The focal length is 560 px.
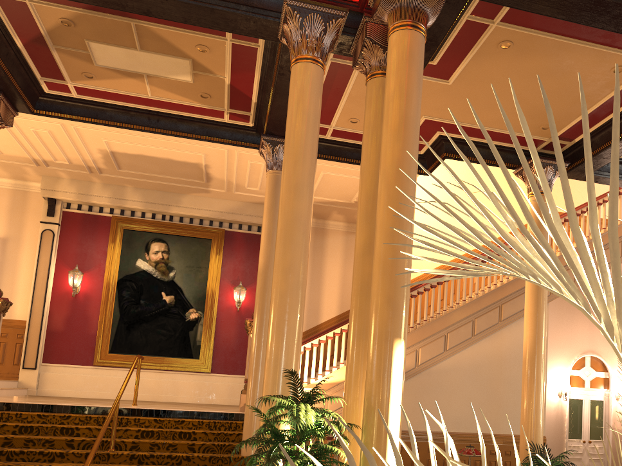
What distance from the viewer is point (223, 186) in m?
12.9

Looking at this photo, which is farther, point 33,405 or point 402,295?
point 33,405

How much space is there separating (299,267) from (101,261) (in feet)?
29.4

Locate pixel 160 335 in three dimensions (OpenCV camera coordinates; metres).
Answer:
(-3.43, 2.36, 13.01)

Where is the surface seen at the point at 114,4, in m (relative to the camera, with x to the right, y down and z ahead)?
(-2.08, -2.36, 6.63)

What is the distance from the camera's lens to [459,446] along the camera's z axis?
9.88 meters

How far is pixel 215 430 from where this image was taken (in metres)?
8.80

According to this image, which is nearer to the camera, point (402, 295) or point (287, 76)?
point (402, 295)

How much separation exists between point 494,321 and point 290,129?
659 centimetres

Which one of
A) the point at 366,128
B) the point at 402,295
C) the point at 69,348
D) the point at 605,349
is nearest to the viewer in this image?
the point at 402,295

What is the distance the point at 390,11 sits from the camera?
18.6 ft

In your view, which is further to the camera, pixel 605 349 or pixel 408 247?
pixel 605 349

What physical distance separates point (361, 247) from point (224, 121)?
4616 mm

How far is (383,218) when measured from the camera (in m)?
5.06

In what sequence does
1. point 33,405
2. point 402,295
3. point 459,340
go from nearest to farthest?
point 402,295
point 33,405
point 459,340

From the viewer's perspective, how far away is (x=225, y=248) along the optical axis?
13.8 meters

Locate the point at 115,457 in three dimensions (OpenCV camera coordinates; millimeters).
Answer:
(-2708, 3134, 7699)

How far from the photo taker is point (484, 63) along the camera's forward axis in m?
7.40

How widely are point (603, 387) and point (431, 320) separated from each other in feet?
26.1

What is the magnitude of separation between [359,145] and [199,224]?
5423mm

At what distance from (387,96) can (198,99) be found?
438 cm

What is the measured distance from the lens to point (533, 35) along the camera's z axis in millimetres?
6783

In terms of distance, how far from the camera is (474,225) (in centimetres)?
1529
